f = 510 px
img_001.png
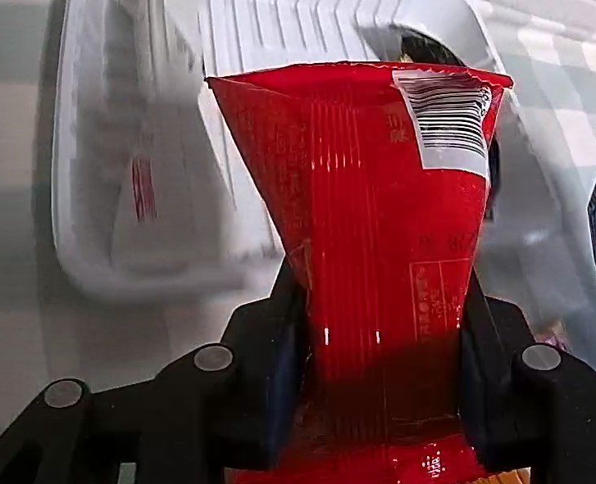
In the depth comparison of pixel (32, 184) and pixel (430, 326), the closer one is pixel (430, 326).
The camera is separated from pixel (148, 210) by twenty centimetres.
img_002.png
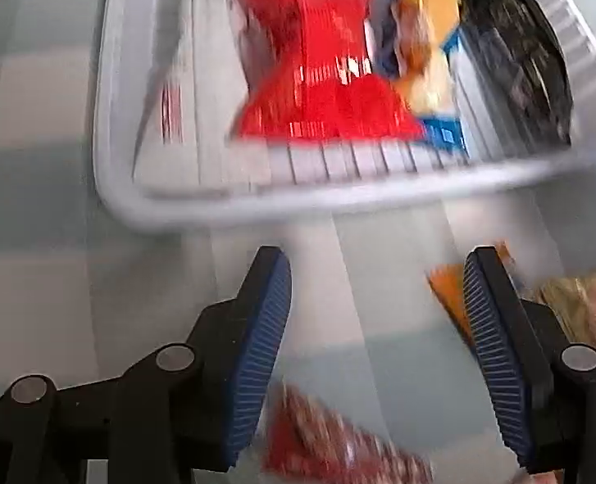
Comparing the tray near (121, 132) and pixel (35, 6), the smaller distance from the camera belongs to the tray near (121, 132).
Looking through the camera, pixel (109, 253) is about twenty centimetres away.
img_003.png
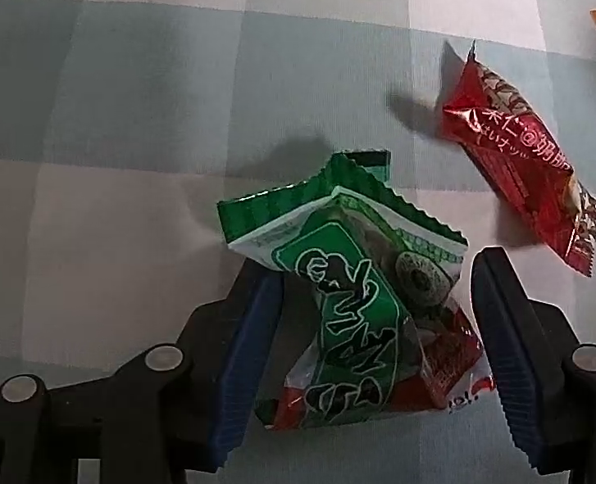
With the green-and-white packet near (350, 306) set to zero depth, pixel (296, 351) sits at three centimetres.
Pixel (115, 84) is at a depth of thirteen centimetres.
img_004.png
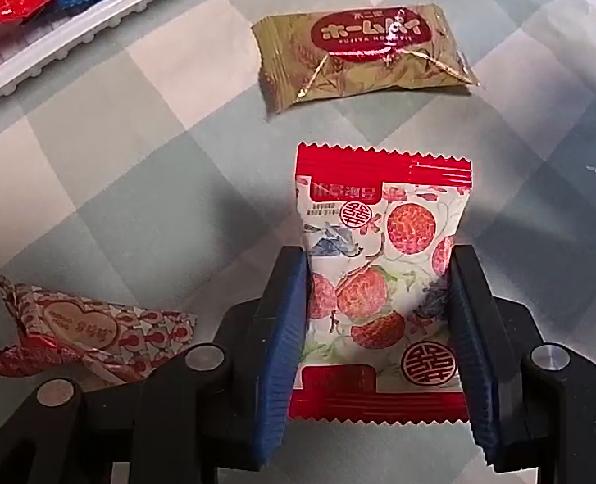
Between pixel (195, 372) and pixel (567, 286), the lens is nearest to pixel (195, 372).
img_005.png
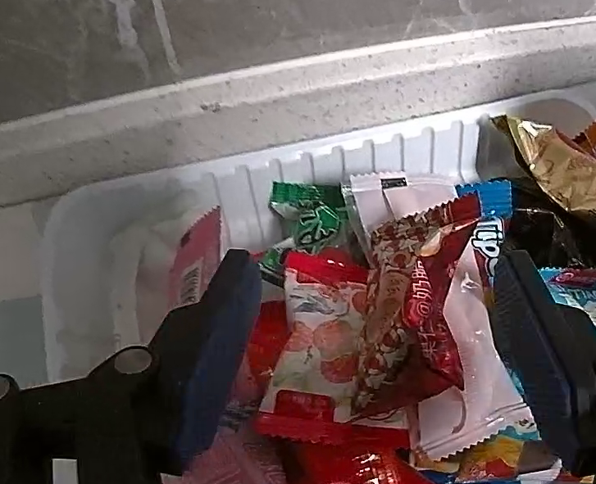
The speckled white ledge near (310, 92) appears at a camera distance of twenty-one centimetres.
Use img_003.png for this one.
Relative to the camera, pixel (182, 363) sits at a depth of eight centimetres.
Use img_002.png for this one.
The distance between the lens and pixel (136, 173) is nineteen centimetres.
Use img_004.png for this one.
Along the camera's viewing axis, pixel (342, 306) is twelve centimetres out.
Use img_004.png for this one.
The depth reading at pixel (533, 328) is nine centimetres.
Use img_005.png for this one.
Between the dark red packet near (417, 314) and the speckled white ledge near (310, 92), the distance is twelve centimetres.
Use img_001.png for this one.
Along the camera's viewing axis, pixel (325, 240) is ten centimetres out.
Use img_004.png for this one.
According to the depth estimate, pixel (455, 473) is fifteen centimetres from the camera.
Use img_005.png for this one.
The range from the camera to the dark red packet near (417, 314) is thirteen centimetres.
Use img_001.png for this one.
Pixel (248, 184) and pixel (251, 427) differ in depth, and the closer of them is pixel (251, 427).
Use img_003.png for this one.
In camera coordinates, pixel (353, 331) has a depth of ten centimetres.
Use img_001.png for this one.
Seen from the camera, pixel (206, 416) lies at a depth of eight centimetres.
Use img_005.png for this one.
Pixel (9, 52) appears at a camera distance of sixteen centimetres.
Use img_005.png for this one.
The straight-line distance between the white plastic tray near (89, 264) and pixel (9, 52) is ten centimetres.
